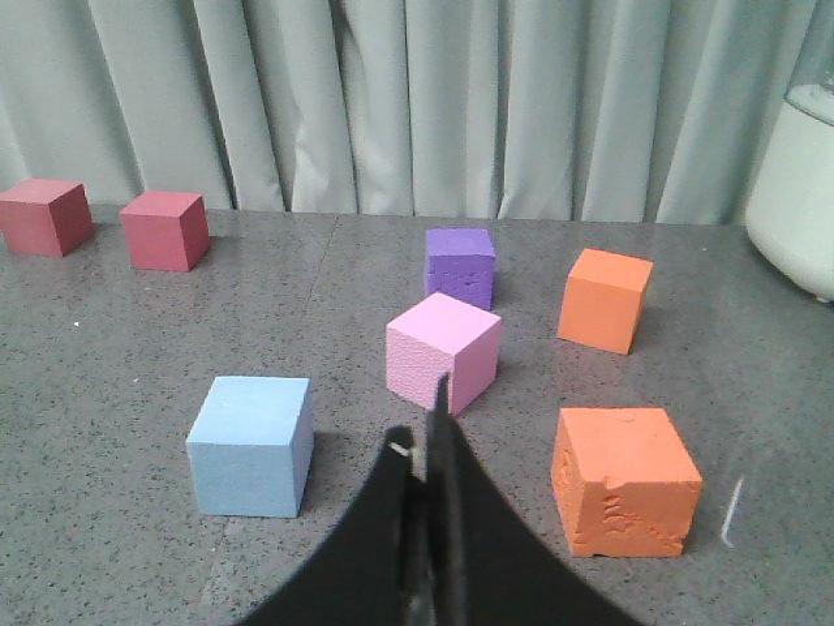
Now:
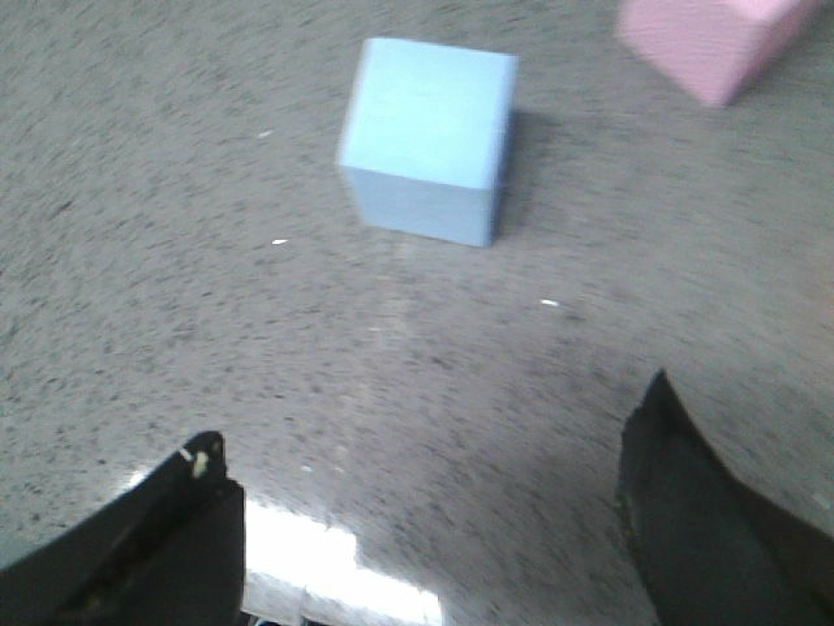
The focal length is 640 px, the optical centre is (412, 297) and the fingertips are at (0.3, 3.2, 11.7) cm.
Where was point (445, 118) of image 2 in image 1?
[263, 412]
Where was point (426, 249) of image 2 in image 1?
[250, 525]
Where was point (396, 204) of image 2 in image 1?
[226, 478]
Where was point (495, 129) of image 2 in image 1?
[297, 414]
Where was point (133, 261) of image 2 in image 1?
out of view
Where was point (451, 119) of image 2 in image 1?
[268, 411]
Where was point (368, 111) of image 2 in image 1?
[211, 412]
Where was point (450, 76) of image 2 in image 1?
[268, 391]
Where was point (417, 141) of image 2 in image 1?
[243, 424]
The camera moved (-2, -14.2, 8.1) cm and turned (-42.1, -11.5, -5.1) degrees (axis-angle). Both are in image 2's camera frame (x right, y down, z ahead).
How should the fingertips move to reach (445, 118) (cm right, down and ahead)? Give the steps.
Match in image 1: (263, 412)
Lens distortion: small
Without the rotation = (263, 412) rotated by (42.1, 11.5, 5.1) degrees = (400, -109)
Disparity in y = -109 − 118 = -227 px
Pixels from centre = -109 − 297 = -406 px
Depth = (focal length × move down − pixels from centre × move ahead) ÷ disparity = (640 × (-14.2) − (-406) × 8.1) ÷ (-227) = (-9088 − (-3288.6)) ÷ (-227) = -5799.4 ÷ (-227) = 25.5 cm
Right of the camera = (x − centre x) × depth ÷ focal length = (445 − 412) × 25.5 ÷ 640 = 1.3 cm
Down from the camera = (y − centre y) × depth ÷ focal length = (118 − 297) × 25.5 ÷ 640 = -7.1 cm
From the fingertips = (right, down, depth) − fingertips = (1.3, -7.1, 25.5) − (0.3, 3.2, 11.7) = (1.0, -10.3, 13.8) cm
Would closing now pinch that exact spot? no
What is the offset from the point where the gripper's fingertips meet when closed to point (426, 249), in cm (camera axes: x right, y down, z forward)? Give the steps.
Match in image 1: (250, 525)
Lens distortion: small
Without the rotation = (250, 525) rotated by (42.1, 11.5, 5.1) degrees = (388, 22)
Disparity in y = 22 − 249 = -227 px
Pixels from centre = 22 − 297 = -275 px
Depth = (focal length × move down − pixels from centre × move ahead) ÷ disparity = (640 × (-14.2) − (-275) × 8.1) ÷ (-227) = (-9088 − (-2227.5)) ÷ (-227) = -6860.5 ÷ (-227) = 30.2 cm
Right of the camera = (x − centre x) × depth ÷ focal length = (426 − 412) × 30.2 ÷ 640 = 0.7 cm
Down from the camera = (y − centre y) × depth ÷ focal length = (249 − 297) × 30.2 ÷ 640 = -2.3 cm
From the fingertips = (right, down, depth) − fingertips = (0.7, -2.3, 30.2) − (0.3, 3.2, 11.7) = (0.4, -5.5, 18.5) cm
Would closing now pinch that exact spot? no
